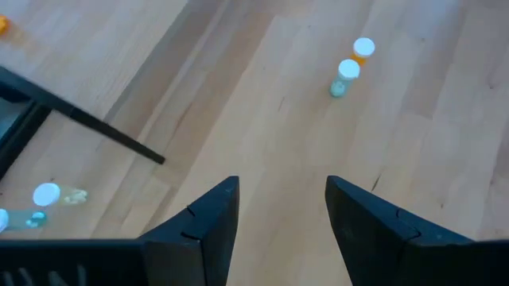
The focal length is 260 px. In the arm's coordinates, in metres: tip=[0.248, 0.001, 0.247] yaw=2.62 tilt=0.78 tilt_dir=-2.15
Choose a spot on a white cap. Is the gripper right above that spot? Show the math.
White cap: at (46, 193)
Spot straight below the gripper: (255, 239)
Error right in the image ≈ -0.245 m
Error up in the image ≈ 0.045 m
Image right, in the arm's axes = (cos(yaw), sin(yaw)) = (cos(2.62), sin(2.62)) = (-0.867, 0.498)
Image up, in the arm's axes = (-sin(yaw), cos(yaw)) = (-0.498, -0.867)
Move = error right × image right + error up × image up = -0.245 × (-0.867, 0.498) + 0.045 × (-0.498, -0.867) = (0.190, -0.161) m
New position = tip + move = (0.248, 0.001) + (0.190, -0.161) = (0.438, -0.160) m
Distance to move = √(0.190² + (-0.161)²) = 0.249 m
Lined up (within 0.02 m)? 0.249 ≥ 0.02, so no
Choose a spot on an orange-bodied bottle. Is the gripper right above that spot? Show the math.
Orange-bodied bottle: at (363, 44)
Spot straight below the gripper: (255, 239)
Error right in the image ≈ 0.138 m
Error up in the image ≈ 0.234 m
Image right, in the arm's axes = (cos(yaw), sin(yaw)) = (cos(2.62), sin(2.62)) = (-0.867, 0.498)
Image up, in the arm's axes = (-sin(yaw), cos(yaw)) = (-0.498, -0.867)
Move = error right × image right + error up × image up = 0.138 × (-0.867, 0.498) + 0.234 × (-0.498, -0.867) = (-0.236, -0.134) m
New position = tip + move = (0.248, 0.001) + (-0.236, -0.134) = (0.012, -0.133) m
Distance to move = √((-0.236)² + (-0.134)²) = 0.271 m
Lined up (within 0.02 m)? 0.271 ≥ 0.02, so no
